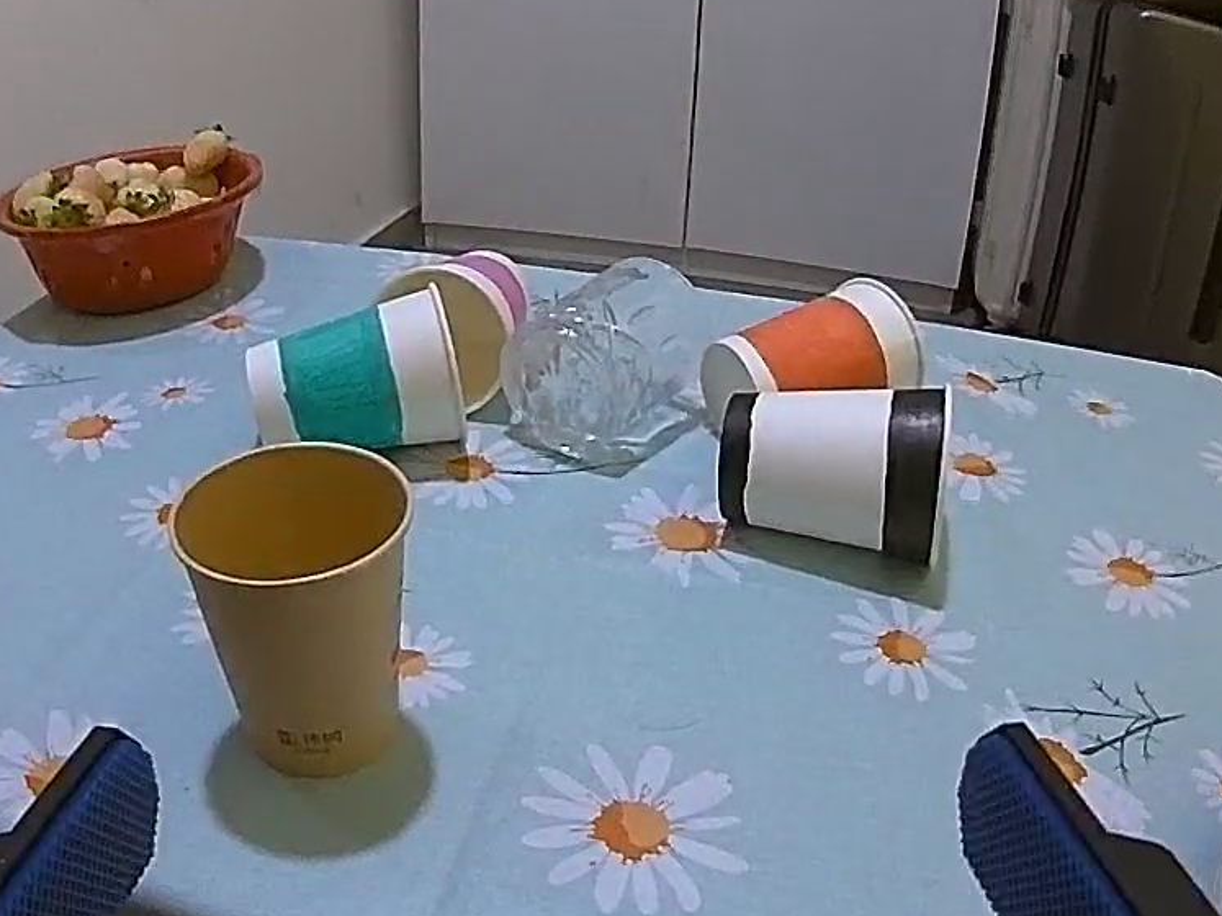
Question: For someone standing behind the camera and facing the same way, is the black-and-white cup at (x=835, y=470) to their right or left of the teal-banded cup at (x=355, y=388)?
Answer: right

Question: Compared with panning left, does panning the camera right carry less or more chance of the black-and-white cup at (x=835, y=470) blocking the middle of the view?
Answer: more

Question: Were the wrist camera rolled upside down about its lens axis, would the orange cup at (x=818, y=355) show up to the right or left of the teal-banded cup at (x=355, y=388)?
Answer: left

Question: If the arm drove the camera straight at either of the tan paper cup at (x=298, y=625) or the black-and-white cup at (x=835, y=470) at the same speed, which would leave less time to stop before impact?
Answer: the tan paper cup

